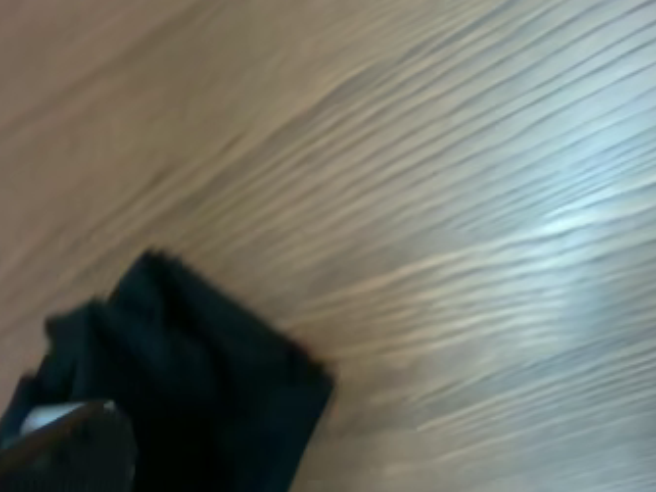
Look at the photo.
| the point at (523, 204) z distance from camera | 33.7 cm |
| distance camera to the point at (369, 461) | 39.9 cm |
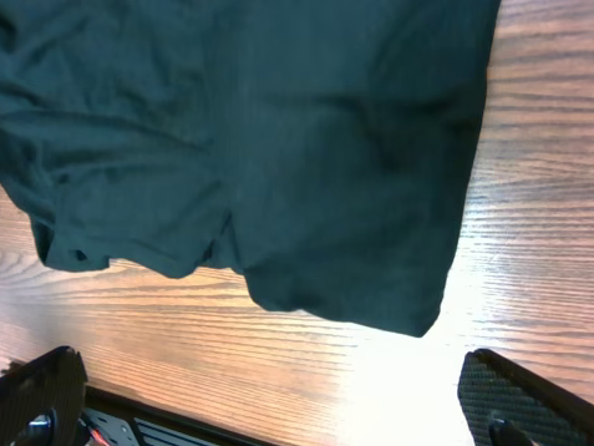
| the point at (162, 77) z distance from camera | 23.6 cm |
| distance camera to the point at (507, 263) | 23.3 cm |
